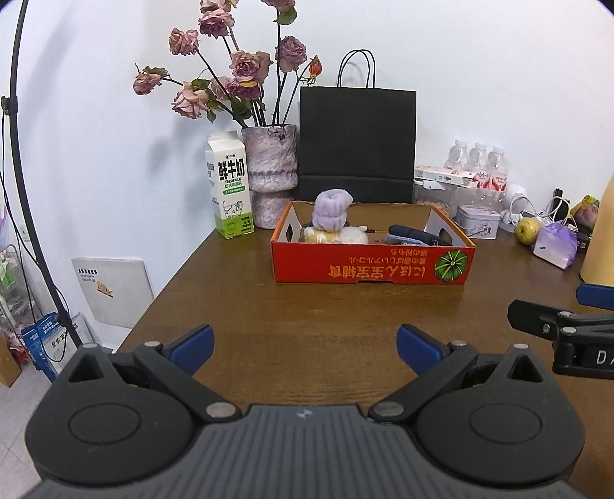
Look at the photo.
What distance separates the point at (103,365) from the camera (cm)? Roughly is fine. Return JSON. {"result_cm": 7}
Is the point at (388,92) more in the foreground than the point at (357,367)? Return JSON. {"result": false}
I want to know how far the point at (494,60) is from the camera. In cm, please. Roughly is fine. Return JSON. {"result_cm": 51}
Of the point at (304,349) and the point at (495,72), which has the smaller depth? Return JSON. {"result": "point at (304,349)"}
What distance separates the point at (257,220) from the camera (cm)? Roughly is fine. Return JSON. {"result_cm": 67}
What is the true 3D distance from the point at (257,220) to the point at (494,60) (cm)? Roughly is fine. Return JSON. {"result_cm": 78}
